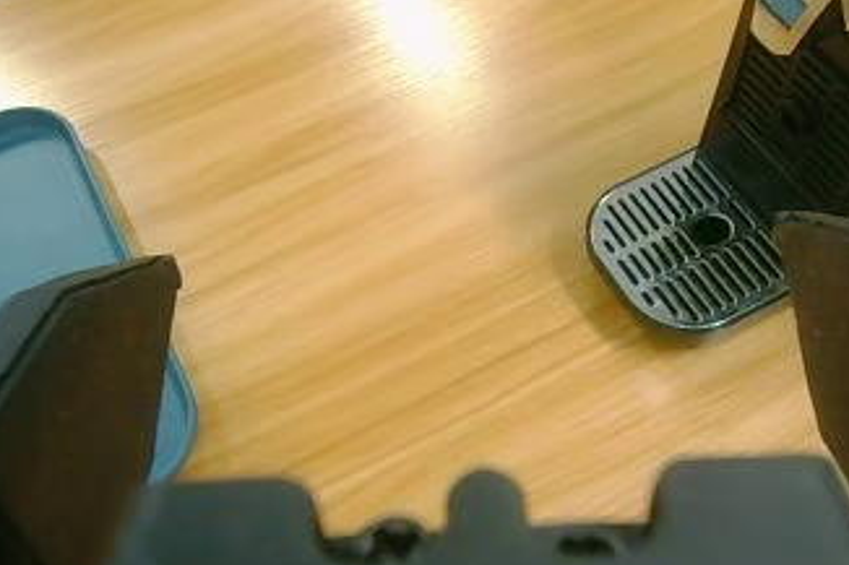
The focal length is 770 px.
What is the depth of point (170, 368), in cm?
34.4
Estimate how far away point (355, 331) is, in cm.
35.4
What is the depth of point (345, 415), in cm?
33.5
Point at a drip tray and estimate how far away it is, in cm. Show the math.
Location: (675, 240)
Edges: (614, 284), (754, 214)
Size in pixels = sqrt((754 - 614)^2 + (284 - 214)^2) = 157 px
Real size: about 7.3 cm
Depth = focal length * real size / size in pixels = 770 * 7.3 / 157 = 35.8 cm
